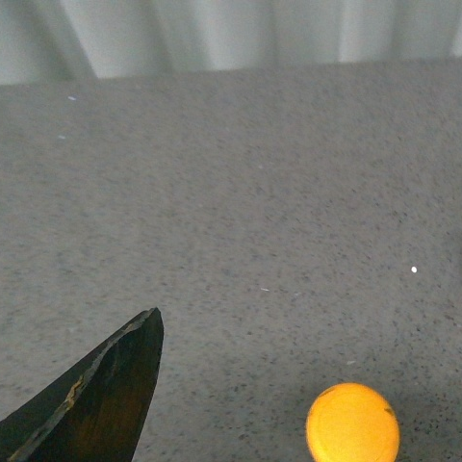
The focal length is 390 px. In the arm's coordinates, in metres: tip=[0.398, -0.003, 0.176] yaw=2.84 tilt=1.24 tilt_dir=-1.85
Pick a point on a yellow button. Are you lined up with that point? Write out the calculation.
Yellow button: at (351, 425)
Spot straight below the gripper: (311, 410)
Error right in the image ≈ 0.017 m
Error up in the image ≈ -0.006 m
Image right, in the arm's axes = (cos(yaw), sin(yaw)) = (cos(2.84), sin(2.84)) = (-0.955, 0.297)
Image up, in the arm's axes = (-sin(yaw), cos(yaw)) = (-0.297, -0.955)
Move = error right × image right + error up × image up = 0.017 × (-0.955, 0.297) + (-0.006) × (-0.297, -0.955) = (-0.014, 0.011) m
Target = tip + move = (0.398, -0.003) + (-0.014, 0.011) = (0.384, 0.008) m
Length of the move = √((-0.014)² + 0.011²) = 0.018 m
Lined up (within 0.02 m)? 0.018 < 0.02, so yes
